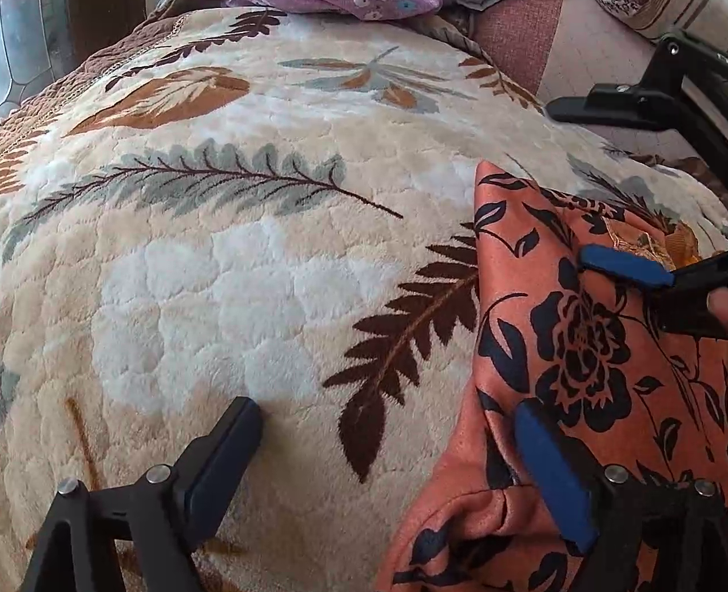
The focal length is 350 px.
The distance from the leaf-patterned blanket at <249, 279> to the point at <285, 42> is 314 mm.
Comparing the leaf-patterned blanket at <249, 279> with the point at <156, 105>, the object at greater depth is the point at <156, 105>.
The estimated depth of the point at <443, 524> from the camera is 81 mm.
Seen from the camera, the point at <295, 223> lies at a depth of 161 mm.
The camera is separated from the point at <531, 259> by 133 mm.
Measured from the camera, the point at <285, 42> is 301 mm away.
